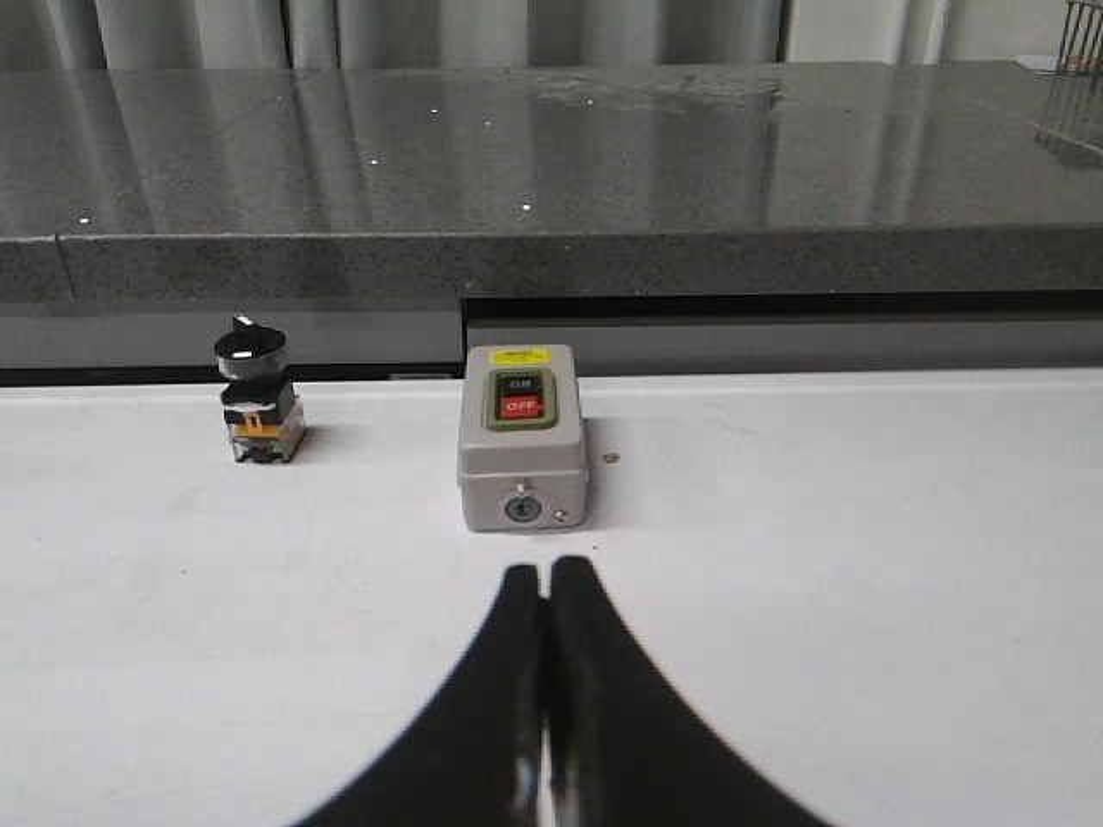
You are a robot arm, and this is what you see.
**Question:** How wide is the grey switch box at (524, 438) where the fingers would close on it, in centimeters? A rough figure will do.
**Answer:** Roughly 6 cm

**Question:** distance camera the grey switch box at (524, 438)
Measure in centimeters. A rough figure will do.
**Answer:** Roughly 37 cm

